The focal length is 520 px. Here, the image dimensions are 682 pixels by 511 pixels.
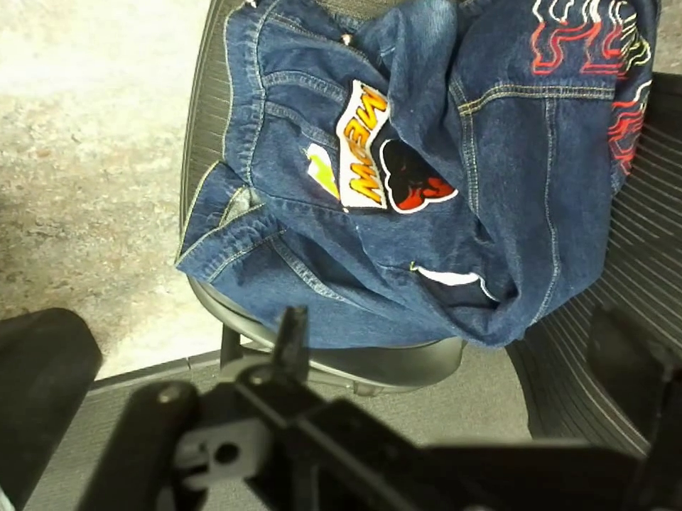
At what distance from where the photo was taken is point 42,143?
3.535ft

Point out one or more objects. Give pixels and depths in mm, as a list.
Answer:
- red-and-white embroidery (577, 43): 430 mm

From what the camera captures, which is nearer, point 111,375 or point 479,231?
point 479,231

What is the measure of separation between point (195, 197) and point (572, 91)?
41.0cm

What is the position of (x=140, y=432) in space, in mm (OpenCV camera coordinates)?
(-37, 33, 97)

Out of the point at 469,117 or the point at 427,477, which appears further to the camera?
the point at 469,117

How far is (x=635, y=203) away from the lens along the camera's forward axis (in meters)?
0.51

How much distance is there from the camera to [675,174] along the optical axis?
1.540ft

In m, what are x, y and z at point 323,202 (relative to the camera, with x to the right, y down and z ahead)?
(-0.018, -0.055, 0.541)

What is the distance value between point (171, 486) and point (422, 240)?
41.6cm

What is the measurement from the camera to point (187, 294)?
4.009 feet

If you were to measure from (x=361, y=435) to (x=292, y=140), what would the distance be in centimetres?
47.7

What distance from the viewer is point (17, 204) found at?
112.8cm

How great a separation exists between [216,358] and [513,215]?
3.350ft

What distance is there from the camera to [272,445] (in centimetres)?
11.3

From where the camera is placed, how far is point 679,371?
0.398ft

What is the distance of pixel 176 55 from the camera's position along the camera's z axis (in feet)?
3.32

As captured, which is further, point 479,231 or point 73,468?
point 73,468
